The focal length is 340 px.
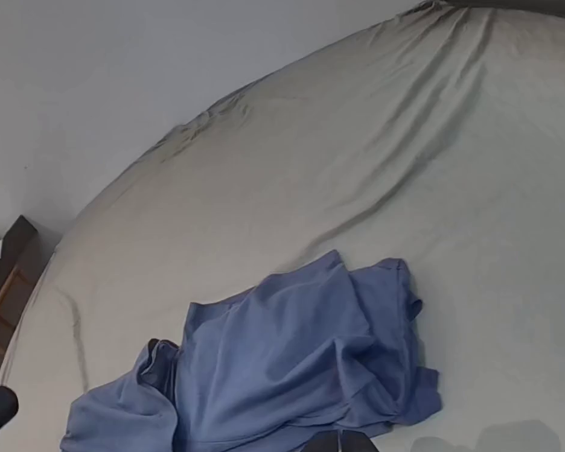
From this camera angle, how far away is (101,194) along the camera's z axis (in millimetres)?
1518

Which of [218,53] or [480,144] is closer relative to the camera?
[480,144]

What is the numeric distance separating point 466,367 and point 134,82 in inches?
61.22

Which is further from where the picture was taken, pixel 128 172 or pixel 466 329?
pixel 128 172

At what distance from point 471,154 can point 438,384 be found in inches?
10.85

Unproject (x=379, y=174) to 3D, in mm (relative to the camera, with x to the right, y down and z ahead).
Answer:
(118, -67, 412)

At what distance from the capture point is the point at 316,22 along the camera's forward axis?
1257 mm

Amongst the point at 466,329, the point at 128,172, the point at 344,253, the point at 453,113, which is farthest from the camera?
the point at 128,172

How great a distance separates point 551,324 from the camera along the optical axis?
0.582 ft

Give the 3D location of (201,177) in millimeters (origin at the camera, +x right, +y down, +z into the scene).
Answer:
(-184, -112, 776)

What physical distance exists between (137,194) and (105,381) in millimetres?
718

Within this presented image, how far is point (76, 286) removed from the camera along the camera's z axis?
2.621ft

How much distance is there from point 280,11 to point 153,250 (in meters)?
1.100

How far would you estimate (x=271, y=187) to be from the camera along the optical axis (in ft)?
1.771

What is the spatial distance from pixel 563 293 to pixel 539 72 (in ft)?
1.431

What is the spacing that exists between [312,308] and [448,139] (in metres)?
0.293

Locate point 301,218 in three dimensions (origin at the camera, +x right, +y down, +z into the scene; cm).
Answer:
(2.3, -0.9, 42.9)

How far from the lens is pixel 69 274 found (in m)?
0.923

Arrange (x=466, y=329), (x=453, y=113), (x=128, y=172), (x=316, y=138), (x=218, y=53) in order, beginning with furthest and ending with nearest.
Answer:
(x=128, y=172)
(x=218, y=53)
(x=316, y=138)
(x=453, y=113)
(x=466, y=329)

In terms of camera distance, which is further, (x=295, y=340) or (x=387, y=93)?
(x=387, y=93)

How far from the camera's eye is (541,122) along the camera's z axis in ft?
1.088

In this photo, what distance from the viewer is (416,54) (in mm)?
710

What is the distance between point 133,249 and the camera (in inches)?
27.77
